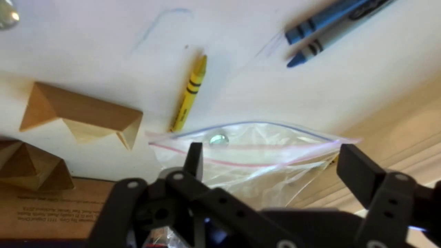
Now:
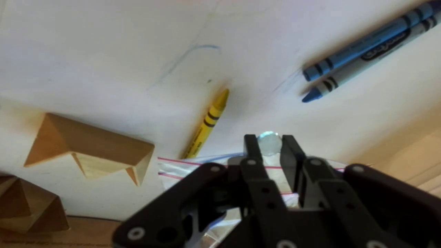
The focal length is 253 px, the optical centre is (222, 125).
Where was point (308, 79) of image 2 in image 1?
[290, 42]
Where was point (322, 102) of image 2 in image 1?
[308, 67]
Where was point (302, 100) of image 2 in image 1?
[287, 65]
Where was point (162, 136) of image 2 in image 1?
[149, 103]
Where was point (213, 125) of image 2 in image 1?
[195, 92]
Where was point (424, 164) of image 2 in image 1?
[426, 130]
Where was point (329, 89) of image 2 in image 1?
[314, 52]
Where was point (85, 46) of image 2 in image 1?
[56, 15]
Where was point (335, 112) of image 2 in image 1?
[326, 77]
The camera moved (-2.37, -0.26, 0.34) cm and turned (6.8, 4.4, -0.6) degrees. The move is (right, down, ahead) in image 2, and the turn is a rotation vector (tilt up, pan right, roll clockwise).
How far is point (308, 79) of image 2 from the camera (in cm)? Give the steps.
Match in image 1: (290, 42)
Lens distortion: small
Corrected for the turn = (290, 42) rotated by (-6.8, -4.4, 0.6) degrees = (268, 76)
Parallax in x = 268 − 308 = -40 px
Pixels from centre = 268 − 222 = 46 px
Depth = (focal length × move right − pixels from centre × move ahead) ÷ parallax = (253 × (-2.37) − 46 × 0.34) ÷ (-40) = (-599.61 − 15.64) ÷ (-40) = -615.25 ÷ (-40) = 15.4 cm
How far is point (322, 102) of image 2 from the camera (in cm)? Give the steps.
Match in image 1: (308, 67)
Lens distortion: small
Corrected for the turn = (308, 67) rotated by (-6.8, -4.4, 0.6) degrees = (286, 100)
Parallax in x = 286 − 322 = -36 px
Pixels from centre = 286 − 222 = 64 px
Depth = (focal length × move right − pixels from centre × move ahead) ÷ parallax = (253 × (-2.37) − 64 × 0.34) ÷ (-36) = (-599.61 − 21.76) ÷ (-36) = -621.37 ÷ (-36) = 17.3 cm
